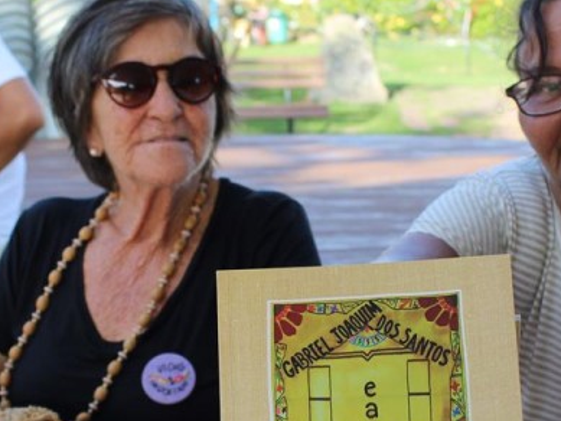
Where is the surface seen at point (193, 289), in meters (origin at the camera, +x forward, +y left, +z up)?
(2.71, 0.18, -0.16)

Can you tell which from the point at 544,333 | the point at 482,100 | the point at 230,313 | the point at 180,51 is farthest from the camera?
the point at 482,100

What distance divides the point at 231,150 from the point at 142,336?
826 centimetres

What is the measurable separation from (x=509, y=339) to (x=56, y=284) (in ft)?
5.01

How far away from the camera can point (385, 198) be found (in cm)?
772

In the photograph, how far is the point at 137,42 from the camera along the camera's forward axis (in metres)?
2.75

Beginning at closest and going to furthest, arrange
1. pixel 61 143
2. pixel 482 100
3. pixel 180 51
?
pixel 180 51 → pixel 61 143 → pixel 482 100

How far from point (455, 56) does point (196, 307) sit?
57.5 feet

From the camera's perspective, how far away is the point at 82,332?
8.73 ft

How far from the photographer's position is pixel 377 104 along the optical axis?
15951 mm

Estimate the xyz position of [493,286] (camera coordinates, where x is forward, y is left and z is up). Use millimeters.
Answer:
(1382, -221, -79)

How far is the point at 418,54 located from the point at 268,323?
19.2 m

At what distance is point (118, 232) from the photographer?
2.81 m

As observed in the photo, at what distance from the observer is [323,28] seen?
16500 millimetres

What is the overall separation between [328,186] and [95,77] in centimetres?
569

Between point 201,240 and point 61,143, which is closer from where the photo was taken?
point 201,240

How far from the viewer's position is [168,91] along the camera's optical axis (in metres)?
2.74

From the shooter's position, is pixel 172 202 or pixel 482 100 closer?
pixel 172 202

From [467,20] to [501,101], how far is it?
18.7 meters

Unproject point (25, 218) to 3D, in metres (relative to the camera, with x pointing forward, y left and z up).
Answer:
(2.84, 0.55, -0.02)

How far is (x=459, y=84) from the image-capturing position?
1656cm

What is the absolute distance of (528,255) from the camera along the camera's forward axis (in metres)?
2.31

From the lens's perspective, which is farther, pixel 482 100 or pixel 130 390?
pixel 482 100
